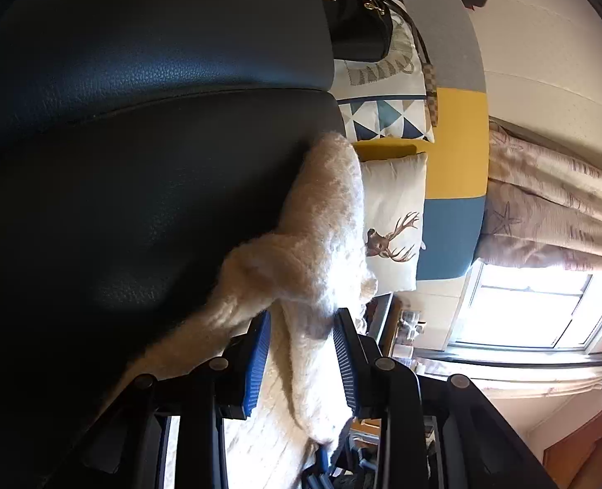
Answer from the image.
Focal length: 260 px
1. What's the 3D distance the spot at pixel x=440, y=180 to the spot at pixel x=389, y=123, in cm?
26.9 centimetres
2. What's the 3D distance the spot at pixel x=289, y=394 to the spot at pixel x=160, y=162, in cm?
17.5 centimetres
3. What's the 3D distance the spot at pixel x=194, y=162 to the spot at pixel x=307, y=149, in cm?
10.6 centimetres
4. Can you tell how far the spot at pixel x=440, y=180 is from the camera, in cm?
68.0 centimetres
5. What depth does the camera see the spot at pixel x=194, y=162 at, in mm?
96 millimetres
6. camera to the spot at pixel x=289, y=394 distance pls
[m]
0.171 metres
